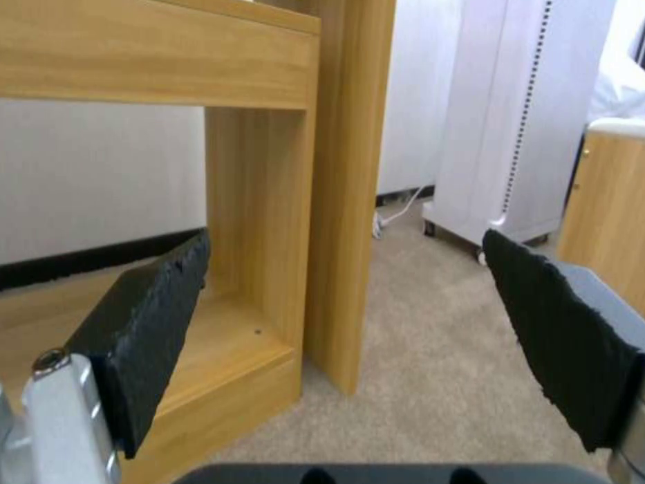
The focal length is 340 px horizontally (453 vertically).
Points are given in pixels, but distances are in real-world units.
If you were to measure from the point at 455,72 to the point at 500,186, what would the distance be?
1.123 ft

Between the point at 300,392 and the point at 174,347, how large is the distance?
1.775 ft

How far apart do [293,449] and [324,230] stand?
278mm

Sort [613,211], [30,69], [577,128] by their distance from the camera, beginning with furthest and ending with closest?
[577,128]
[613,211]
[30,69]

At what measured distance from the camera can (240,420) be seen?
0.528 m

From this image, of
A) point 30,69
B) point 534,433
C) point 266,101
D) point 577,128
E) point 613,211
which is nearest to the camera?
point 30,69

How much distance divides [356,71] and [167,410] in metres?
0.450

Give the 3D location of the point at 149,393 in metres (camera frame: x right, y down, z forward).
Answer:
(-0.042, 0.027, 0.080)

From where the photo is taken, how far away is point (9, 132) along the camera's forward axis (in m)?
0.725

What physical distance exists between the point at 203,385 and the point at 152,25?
1.175 ft

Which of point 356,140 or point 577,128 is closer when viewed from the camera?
point 356,140

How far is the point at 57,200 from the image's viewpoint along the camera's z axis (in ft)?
2.652

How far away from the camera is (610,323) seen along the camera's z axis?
7.5cm

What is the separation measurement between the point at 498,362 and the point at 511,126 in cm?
58.7

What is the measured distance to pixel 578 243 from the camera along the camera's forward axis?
0.833 meters

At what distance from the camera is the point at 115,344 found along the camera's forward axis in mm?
69

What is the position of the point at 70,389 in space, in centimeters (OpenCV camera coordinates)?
(-4.7, 2.1, 6.1)

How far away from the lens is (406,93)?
1518 mm

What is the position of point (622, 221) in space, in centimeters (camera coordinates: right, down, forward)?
(69.8, -3.5, 76.5)

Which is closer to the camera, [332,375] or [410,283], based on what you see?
[332,375]

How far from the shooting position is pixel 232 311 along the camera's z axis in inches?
25.21

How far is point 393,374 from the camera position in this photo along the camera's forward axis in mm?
681

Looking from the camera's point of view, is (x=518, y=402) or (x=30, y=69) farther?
(x=518, y=402)
